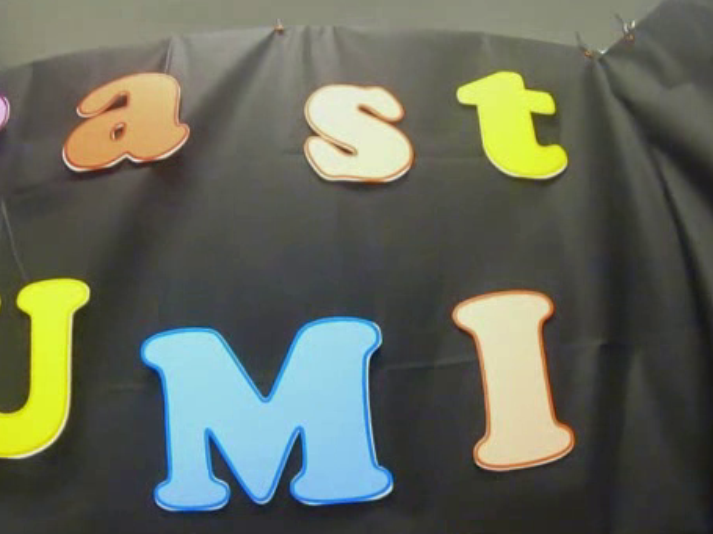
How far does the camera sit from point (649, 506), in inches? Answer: 24.3 inches
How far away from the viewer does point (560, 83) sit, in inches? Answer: 37.5 inches
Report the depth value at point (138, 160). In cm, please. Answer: 76.1 centimeters
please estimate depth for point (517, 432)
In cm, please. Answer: 66.8 centimeters
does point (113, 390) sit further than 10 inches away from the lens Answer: yes
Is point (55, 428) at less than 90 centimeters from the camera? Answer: yes
